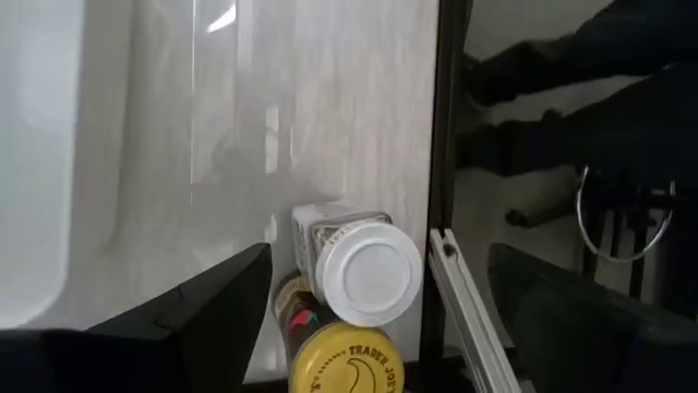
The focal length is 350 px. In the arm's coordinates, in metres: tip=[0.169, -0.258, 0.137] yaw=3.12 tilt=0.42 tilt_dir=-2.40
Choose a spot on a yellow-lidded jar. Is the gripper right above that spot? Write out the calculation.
Yellow-lidded jar: at (348, 366)
Where the gripper would land: (341, 236)
Error right in the picture: about 0.001 m
Error up in the picture: about -0.056 m
Picture right, in the arm's axes = (cos(yaw), sin(yaw)) = (cos(3.12), sin(3.12)) = (-1.000, 0.022)
Picture up, in the arm's axes = (-sin(yaw), cos(yaw)) = (-0.022, -1.000)
Move = error right * picture right + error up * picture up = 0.001 * (-1.000, 0.022) + (-0.056) * (-0.022, -1.000) = (0.000, 0.056) m
New position = tip + move = (0.169, -0.258) + (0.000, 0.056) = (0.169, -0.202) m
Distance to move = sqrt(0.000^2 + 0.056^2) = 0.056 m
Lined up (within 0.02 m)? 0.056 >= 0.02, so no
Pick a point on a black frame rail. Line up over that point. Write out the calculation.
Black frame rail: at (443, 164)
Where the gripper would land: (341, 236)
Error right in the picture: about 0.117 m
Error up in the picture: about 0.037 m
Picture right, in the arm's axes = (cos(yaw), sin(yaw)) = (cos(3.12), sin(3.12)) = (-1.000, 0.022)
Picture up, in the arm's axes = (-sin(yaw), cos(yaw)) = (-0.022, -1.000)
Move = error right * picture right + error up * picture up = 0.117 * (-1.000, 0.022) + 0.037 * (-0.022, -1.000) = (-0.118, -0.034) m
New position = tip + move = (0.169, -0.258) + (-0.118, -0.034) = (0.051, -0.292) m
Distance to move = sqrt((-0.118)^2 + (-0.034)^2) = 0.123 m
Lined up before moving (within 0.02 m)? 0.123 >= 0.02, so no
